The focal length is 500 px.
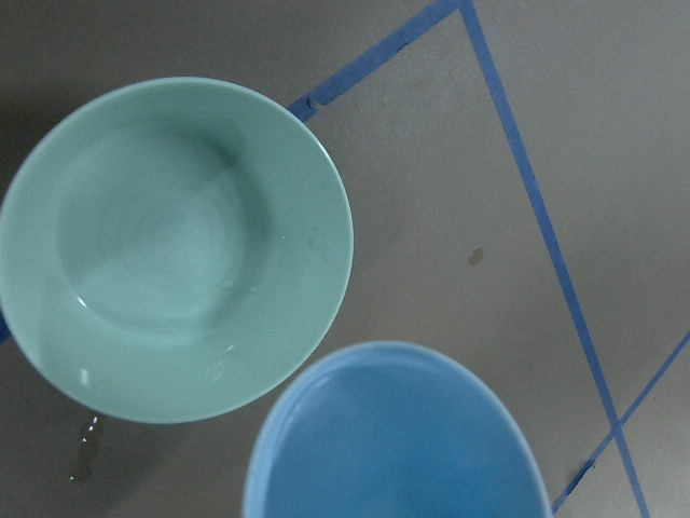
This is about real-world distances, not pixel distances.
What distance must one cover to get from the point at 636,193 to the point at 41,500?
16.29 inches

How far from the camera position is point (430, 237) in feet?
0.924

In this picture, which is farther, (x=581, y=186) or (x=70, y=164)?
(x=581, y=186)

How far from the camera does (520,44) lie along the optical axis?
0.935 feet

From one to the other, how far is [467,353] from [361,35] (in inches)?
7.80

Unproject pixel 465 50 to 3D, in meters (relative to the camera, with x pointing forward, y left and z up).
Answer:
(0.266, -0.064, 0.111)

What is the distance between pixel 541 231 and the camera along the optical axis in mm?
329

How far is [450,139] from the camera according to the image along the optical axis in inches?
10.76

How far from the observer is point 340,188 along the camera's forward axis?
0.195m

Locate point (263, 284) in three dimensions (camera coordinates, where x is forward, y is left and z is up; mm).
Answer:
(224, 37, -12)

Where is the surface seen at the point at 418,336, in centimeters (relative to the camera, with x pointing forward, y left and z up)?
(29.2, -4.3, -4.6)

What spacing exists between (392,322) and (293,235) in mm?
92

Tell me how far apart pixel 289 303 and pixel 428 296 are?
0.340 ft

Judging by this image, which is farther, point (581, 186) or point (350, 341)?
point (581, 186)

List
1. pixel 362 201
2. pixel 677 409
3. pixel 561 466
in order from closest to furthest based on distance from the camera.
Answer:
1. pixel 362 201
2. pixel 561 466
3. pixel 677 409

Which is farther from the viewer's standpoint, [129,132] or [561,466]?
[561,466]

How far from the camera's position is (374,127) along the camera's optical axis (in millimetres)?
248

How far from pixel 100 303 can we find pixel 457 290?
19.5cm

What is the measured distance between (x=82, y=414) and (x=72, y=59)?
0.139m

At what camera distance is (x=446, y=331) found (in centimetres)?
30.4

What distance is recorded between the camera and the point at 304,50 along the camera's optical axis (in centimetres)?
22.1

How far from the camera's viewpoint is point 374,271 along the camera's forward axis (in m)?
0.266

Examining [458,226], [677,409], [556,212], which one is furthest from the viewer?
[677,409]
